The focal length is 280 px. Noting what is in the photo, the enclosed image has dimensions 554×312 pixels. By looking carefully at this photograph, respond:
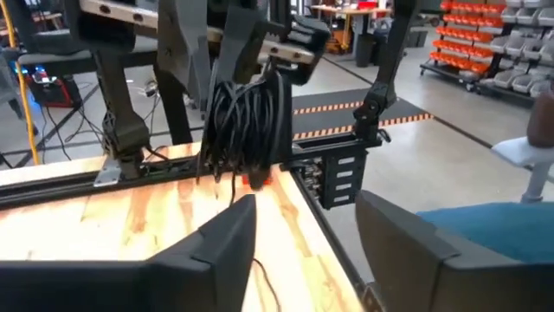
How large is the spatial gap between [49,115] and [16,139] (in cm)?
57.3

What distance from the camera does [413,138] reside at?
7.918ft

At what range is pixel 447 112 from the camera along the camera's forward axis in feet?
9.372

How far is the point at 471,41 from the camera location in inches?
127.81

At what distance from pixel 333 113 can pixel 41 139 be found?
272.6 centimetres

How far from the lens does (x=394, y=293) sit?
76 mm

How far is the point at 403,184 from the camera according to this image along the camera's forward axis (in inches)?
73.55

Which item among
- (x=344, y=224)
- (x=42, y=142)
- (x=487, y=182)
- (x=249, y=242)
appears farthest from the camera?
(x=42, y=142)

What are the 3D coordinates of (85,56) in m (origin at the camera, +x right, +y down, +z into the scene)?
(-0.575, -0.302, 0.822)

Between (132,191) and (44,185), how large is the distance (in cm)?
20.6

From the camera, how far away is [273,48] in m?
0.226

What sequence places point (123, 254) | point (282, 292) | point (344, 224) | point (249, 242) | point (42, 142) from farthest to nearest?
1. point (42, 142)
2. point (344, 224)
3. point (123, 254)
4. point (282, 292)
5. point (249, 242)

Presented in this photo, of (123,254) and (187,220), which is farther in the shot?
(187,220)

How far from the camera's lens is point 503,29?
289.1cm

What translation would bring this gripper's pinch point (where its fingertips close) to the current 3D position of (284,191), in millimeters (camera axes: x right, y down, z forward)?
(1, 53, 516)

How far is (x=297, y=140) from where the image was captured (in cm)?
78.7

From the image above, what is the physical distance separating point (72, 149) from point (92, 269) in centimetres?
291.2

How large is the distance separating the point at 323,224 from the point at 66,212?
0.529m

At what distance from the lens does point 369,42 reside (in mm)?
4120

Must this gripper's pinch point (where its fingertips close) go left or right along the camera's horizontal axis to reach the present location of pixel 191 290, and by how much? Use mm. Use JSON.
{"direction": "left", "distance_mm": 24}

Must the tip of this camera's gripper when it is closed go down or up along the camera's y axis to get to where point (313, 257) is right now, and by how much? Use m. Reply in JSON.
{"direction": "down", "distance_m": 0.148}

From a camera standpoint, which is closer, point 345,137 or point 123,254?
point 123,254

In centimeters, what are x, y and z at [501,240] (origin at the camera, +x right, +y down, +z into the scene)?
(50.1, 18.4, 62.5)

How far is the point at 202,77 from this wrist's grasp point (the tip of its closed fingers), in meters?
0.104

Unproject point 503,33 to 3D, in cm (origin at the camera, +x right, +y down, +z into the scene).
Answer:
(235.7, -131.7, 291.6)

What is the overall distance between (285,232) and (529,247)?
54.8 centimetres
